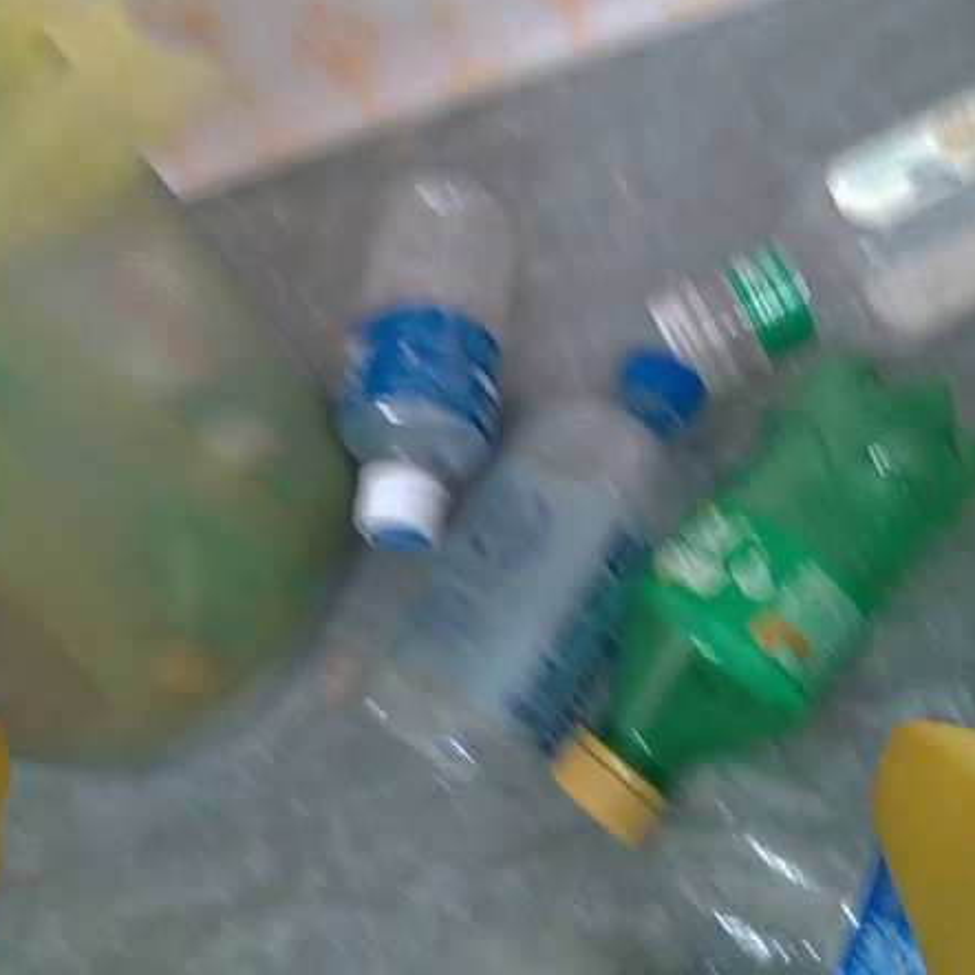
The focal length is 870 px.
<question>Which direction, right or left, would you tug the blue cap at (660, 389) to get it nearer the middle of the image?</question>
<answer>left</answer>
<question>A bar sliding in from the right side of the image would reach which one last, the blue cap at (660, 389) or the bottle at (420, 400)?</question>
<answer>the bottle</answer>
